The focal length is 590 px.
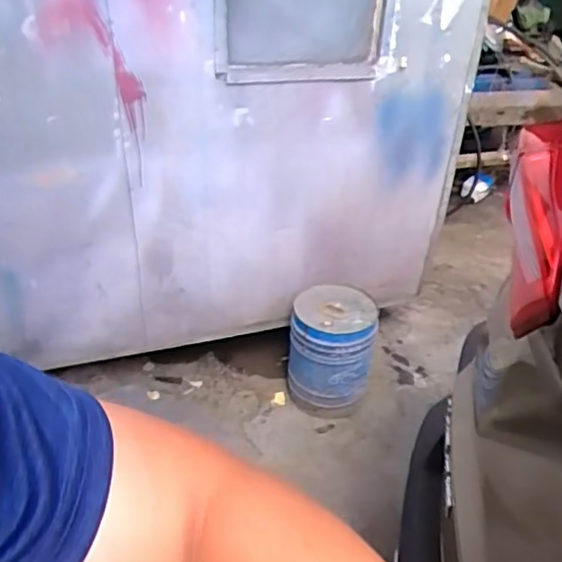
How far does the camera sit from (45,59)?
1.23m

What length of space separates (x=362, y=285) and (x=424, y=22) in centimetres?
84.5

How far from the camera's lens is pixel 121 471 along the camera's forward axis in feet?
0.95

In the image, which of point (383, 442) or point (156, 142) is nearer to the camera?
point (156, 142)

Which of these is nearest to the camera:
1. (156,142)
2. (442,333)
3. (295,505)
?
(295,505)

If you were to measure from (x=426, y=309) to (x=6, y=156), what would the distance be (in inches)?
69.27

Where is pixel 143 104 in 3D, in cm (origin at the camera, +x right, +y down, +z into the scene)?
(-32.5, -41.7, 139.8)

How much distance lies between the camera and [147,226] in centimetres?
162.2

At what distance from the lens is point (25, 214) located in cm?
141.5

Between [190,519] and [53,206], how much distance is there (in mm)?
1282

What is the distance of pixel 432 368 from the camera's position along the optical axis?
7.349 feet

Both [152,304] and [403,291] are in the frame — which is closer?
[152,304]

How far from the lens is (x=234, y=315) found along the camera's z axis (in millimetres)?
1915

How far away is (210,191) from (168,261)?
26.3 centimetres

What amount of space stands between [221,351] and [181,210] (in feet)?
2.58

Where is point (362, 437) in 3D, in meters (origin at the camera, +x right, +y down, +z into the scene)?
(0.274, 0.526, 1.986)

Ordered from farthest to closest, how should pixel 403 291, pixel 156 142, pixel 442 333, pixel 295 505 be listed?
pixel 442 333, pixel 403 291, pixel 156 142, pixel 295 505

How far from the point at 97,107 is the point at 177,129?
0.20 meters

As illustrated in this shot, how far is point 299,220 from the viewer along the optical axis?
69.08 inches

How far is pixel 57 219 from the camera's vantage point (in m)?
1.47

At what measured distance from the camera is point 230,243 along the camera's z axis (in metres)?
1.74

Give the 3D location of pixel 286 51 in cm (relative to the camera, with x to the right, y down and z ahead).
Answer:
(1.5, -59.0, 151.9)

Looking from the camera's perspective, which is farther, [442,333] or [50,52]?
[442,333]
